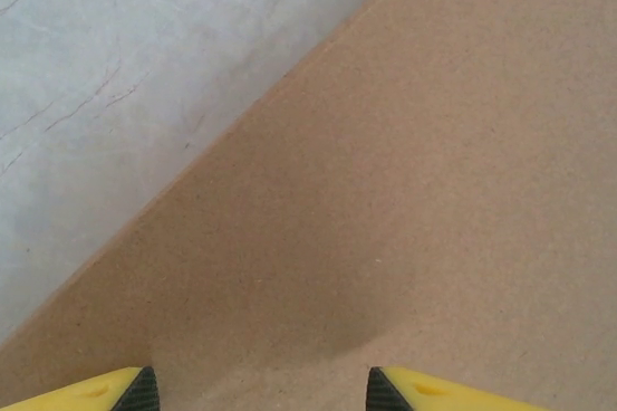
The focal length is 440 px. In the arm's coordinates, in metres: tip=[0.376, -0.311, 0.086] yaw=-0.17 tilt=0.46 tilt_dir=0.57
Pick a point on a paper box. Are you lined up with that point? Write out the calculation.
Paper box: at (408, 201)
Spot straight below the gripper: (220, 335)
Gap right in the image ~ 0.058 m
Gap up in the image ~ 0.035 m
Image right, in the arm's axes = (cos(yaw), sin(yaw)) = (cos(-0.17), sin(-0.17)) = (0.986, -0.169)
Image up, in the arm's axes = (-sin(yaw), cos(yaw)) = (0.169, 0.986)
Move = gap right * image right + gap up * image up = 0.058 * (0.986, -0.169) + 0.035 * (0.169, 0.986) = (0.063, 0.025) m
New position = tip + move = (0.376, -0.311) + (0.063, 0.025) = (0.439, -0.286) m
Length of the move = sqrt(0.063**2 + 0.025**2) = 0.068 m
Lined up (within 0.02 m)? 0.068 >= 0.02, so no
